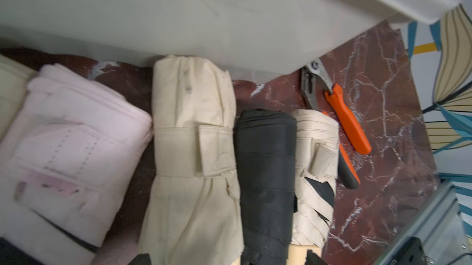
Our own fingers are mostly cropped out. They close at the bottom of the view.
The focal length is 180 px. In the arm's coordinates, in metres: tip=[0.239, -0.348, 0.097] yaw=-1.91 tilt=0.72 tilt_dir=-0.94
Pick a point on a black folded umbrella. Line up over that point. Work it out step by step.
Black folded umbrella: pixel (264, 178)
Going straight down, the gripper lands at: (206, 242)
Gap right in the picture ≈ 0.058 m
Gap up in the picture ≈ 0.040 m
Picture right, in the arm's axes = (cos(yaw), sin(yaw)) = (cos(-1.91), sin(-1.91)) = (-0.333, -0.943)
Picture up, in the arm's axes = (-sin(yaw), cos(yaw)) = (0.943, -0.333)
Move = gap right · picture right + gap up · picture up = 0.058 · (-0.333, -0.943) + 0.040 · (0.943, -0.333) = (0.018, -0.068) m
New position = tip + move = (0.239, -0.348) + (0.018, -0.068) = (0.257, -0.416) m
Length of the move = √(0.018² + (-0.068)²) = 0.070 m
Already lined up (within 0.02 m)? 0.070 ≥ 0.02, so no
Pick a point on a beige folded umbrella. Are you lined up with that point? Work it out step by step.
Beige folded umbrella: pixel (193, 170)
Going straight down, the gripper lands at: (206, 242)
Gap right in the picture ≈ -0.008 m
Gap up in the picture ≈ 0.045 m
Picture right, in the arm's axes = (cos(yaw), sin(yaw)) = (cos(-1.91), sin(-1.91)) = (-0.333, -0.943)
Picture up, in the arm's axes = (-sin(yaw), cos(yaw)) = (0.943, -0.333)
Move = gap right · picture right + gap up · picture up = -0.008 · (-0.333, -0.943) + 0.045 · (0.943, -0.333) = (0.045, -0.007) m
New position = tip + move = (0.239, -0.348) + (0.045, -0.007) = (0.284, -0.355) m
Length of the move = √(0.045² + (-0.007)²) = 0.046 m
Lined up (within 0.02 m)? 0.046 ≥ 0.02, so no
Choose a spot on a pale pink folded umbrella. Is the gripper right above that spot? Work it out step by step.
Pale pink folded umbrella: pixel (58, 164)
Going straight down, the gripper lands at: (206, 242)
Gap right in the picture ≈ -0.082 m
Gap up in the picture ≈ 0.047 m
Picture right, in the arm's axes = (cos(yaw), sin(yaw)) = (cos(-1.91), sin(-1.91)) = (-0.333, -0.943)
Picture up, in the arm's axes = (-sin(yaw), cos(yaw)) = (0.943, -0.333)
Move = gap right · picture right + gap up · picture up = -0.082 · (-0.333, -0.943) + 0.047 · (0.943, -0.333) = (0.072, 0.062) m
New position = tip + move = (0.239, -0.348) + (0.072, 0.062) = (0.311, -0.286) m
Length of the move = √(0.072² + 0.062²) = 0.095 m
Lined up (within 0.02 m)? 0.095 ≥ 0.02, so no
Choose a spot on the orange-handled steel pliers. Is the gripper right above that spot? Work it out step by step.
Orange-handled steel pliers: pixel (344, 121)
Going straight down, the gripper lands at: (206, 242)
Gap right in the picture ≈ 0.228 m
Gap up in the picture ≈ 0.115 m
Picture right, in the arm's axes = (cos(yaw), sin(yaw)) = (cos(-1.91), sin(-1.91)) = (-0.333, -0.943)
Picture up, in the arm's axes = (-sin(yaw), cos(yaw)) = (0.943, -0.333)
Move = gap right · picture right + gap up · picture up = 0.228 · (-0.333, -0.943) + 0.115 · (0.943, -0.333) = (0.033, -0.253) m
New position = tip + move = (0.239, -0.348) + (0.033, -0.253) = (0.272, -0.601) m
Length of the move = √(0.033² + (-0.253)²) = 0.255 m
Lined up (within 0.02 m)? 0.255 ≥ 0.02, so no
